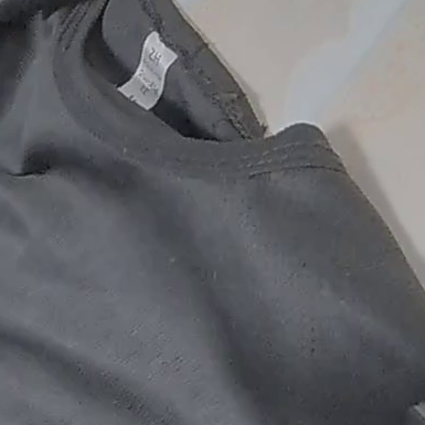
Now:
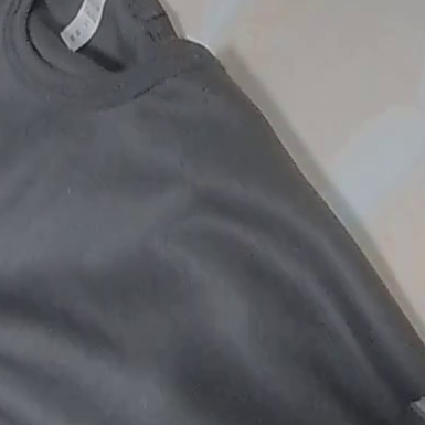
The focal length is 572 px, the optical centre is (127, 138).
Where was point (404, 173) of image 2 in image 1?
out of view
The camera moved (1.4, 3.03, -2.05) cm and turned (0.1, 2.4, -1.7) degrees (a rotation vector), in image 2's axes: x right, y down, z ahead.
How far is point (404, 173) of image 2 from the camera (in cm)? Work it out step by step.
Match in image 1: out of view, so can't triangulate
Estimated depth: about 11.2 cm
